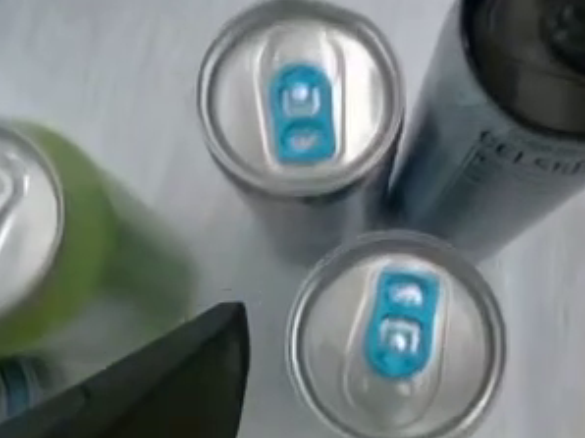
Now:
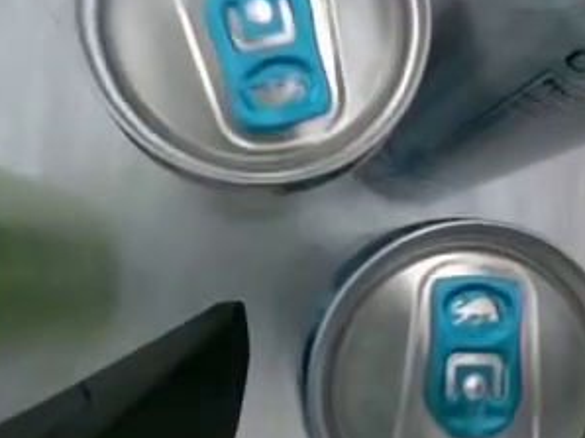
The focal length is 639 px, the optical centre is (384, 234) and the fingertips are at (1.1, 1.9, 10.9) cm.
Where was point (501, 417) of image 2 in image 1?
[416, 367]
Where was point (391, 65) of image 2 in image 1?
[377, 131]
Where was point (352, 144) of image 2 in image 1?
[346, 175]
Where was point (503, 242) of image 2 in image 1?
[430, 253]
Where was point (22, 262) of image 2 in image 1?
[130, 253]
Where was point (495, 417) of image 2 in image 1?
[412, 367]
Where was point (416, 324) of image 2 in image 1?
[365, 299]
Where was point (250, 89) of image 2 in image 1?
[288, 137]
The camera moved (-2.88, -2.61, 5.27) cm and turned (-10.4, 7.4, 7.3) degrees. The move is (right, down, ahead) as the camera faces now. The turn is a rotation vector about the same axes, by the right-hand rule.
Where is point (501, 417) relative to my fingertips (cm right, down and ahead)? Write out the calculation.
In image 1: (416, 367)
Lens distortion: small
With the camera's turn undone = (416, 367) rotated by (10.4, -7.4, -7.3) degrees = (343, 250)
Shift in y = 250 - 417 = -167 px
Pixels from centre = 250 - 234 = 16 px
Depth = (focal length * move down - pixels from centre * move ahead) / shift = (639 * (-2.61) - 16 * 5.27) / (-167) = (-1667.79 - 84.32) / (-167) = -1752.11 / (-167) = 10.5 cm
Right of the camera = (x - centre x) * depth / focal length = (501 - 384) * 10.5 / 639 = 1.9 cm
Down from the camera = (y - centre y) * depth / focal length = (417 - 234) * 10.5 / 639 = 3.0 cm
Offset = (right, down, depth) - fingertips = (1.9, 3.0, 10.5) - (1.1, 1.9, 10.9) = (0.8, 1.1, -0.4) cm
Is that point where the fingertips would close? yes
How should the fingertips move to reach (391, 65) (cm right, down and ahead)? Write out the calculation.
In image 1: (377, 131)
Lens distortion: small
With the camera's turn undone = (377, 131) rotated by (10.4, -7.4, -7.3) degrees = (270, 13)
Shift in x = 270 - 391 = -121 px
Pixels from centre = 270 - 384 = -114 px
Depth = (focal length * move right - pixels from centre * move ahead) / shift = (639 * (-2.88) - (-114) * 5.27) / (-121) = (-1840.32 - (-600.78)) / (-121) = -1239.54 / (-121) = 10.2 cm
Right of the camera = (x - centre x) * depth / focal length = (391 - 384) * 10.2 / 639 = 0.1 cm
Down from the camera = (y - centre y) * depth / focal length = (65 - 234) * 10.2 / 639 = -2.7 cm
Offset = (right, down, depth) - fingertips = (0.1, -2.7, 10.2) - (1.1, 1.9, 10.9) = (-1.0, -4.6, -0.7) cm
Is that point where the fingertips would close? no
